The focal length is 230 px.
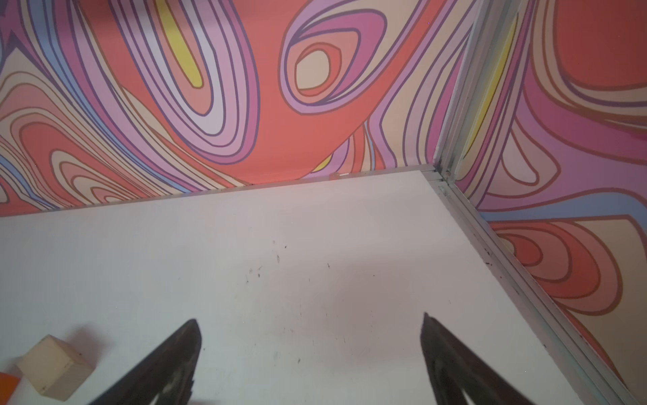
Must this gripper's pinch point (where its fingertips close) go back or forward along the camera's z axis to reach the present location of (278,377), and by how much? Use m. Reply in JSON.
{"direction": "forward", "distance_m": 0.138}

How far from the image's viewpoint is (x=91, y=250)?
37.5 cm

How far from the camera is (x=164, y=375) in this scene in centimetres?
6.7

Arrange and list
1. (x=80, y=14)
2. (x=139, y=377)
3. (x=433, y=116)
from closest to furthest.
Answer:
1. (x=139, y=377)
2. (x=80, y=14)
3. (x=433, y=116)

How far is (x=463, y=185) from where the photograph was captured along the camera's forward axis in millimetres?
401

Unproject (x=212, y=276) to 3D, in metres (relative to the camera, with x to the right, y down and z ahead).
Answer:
(-0.145, 0.099, 0.324)

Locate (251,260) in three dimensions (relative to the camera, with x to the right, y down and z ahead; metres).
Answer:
(-0.093, 0.081, 0.340)

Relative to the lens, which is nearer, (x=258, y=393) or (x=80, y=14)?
(x=258, y=393)

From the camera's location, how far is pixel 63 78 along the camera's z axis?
1.182ft

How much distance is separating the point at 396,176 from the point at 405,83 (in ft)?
0.519

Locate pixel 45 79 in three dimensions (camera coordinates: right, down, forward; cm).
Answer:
(-42.7, -18.2, 35.9)

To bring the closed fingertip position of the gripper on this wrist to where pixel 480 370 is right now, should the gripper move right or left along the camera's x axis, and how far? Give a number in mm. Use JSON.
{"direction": "right", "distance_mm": 50}

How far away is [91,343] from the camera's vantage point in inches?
10.60

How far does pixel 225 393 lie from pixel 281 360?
5.9cm

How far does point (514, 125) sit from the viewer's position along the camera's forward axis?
29.4cm

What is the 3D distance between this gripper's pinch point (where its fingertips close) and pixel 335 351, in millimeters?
183

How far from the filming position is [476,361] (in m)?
0.072

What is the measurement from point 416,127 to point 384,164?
0.300 feet

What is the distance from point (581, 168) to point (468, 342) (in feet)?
0.661

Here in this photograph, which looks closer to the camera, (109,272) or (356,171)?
(109,272)

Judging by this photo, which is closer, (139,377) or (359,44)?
(139,377)

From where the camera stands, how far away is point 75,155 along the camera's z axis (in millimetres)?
432

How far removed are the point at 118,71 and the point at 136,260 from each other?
28.1cm

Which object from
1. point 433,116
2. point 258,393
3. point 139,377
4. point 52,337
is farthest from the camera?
point 433,116

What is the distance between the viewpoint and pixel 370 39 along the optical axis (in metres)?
0.354

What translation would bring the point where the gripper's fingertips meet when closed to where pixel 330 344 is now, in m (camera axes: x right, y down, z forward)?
(0.017, 0.097, 0.157)

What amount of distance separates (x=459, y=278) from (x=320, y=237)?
0.197 meters
